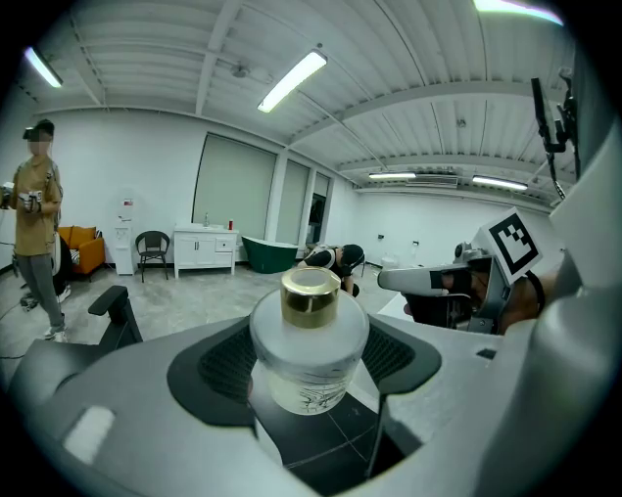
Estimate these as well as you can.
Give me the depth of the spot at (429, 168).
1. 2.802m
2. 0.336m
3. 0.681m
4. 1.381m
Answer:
1.
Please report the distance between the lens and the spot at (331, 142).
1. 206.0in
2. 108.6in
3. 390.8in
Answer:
2.
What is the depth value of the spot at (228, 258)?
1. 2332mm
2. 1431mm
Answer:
1.
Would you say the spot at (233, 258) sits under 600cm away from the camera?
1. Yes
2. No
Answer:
1.
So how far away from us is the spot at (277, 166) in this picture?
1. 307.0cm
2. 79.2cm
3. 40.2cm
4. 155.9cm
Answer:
1.
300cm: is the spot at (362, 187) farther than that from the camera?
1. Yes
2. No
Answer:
1.
